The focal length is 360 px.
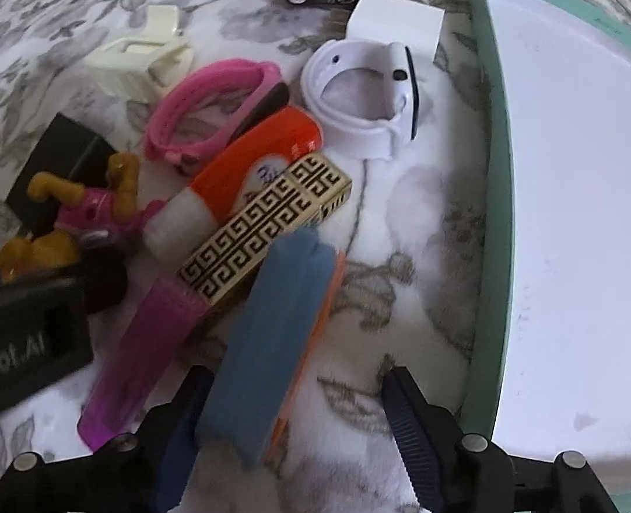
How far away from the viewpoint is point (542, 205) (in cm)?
13.6

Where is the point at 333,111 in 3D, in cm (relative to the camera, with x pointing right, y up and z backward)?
(0.8, 5.6, -13.1)

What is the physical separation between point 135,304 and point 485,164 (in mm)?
160

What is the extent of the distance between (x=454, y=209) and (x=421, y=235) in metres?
0.019

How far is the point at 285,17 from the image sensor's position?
0.574 feet

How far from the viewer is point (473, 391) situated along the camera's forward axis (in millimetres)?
108

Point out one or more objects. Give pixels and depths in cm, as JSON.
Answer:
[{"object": "blue-and-orange case", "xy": [272, 334], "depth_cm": 9.1}, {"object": "tray", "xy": [598, 202], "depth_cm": 13.6}]

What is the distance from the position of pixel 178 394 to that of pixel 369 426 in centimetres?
6.7

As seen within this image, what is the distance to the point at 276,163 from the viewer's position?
12.5 cm

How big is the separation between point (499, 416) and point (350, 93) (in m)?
0.151

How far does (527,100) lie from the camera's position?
0.153 metres

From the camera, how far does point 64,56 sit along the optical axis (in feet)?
0.598

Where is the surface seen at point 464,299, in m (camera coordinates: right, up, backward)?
(0.057, -0.016, -0.128)

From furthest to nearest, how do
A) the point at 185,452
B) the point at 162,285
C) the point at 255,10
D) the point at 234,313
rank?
the point at 255,10 → the point at 234,313 → the point at 162,285 → the point at 185,452

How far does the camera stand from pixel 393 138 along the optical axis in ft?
0.426

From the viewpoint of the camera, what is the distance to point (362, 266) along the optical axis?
0.436 feet

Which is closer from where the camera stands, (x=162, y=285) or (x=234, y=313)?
(x=162, y=285)

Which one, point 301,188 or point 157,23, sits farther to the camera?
point 157,23
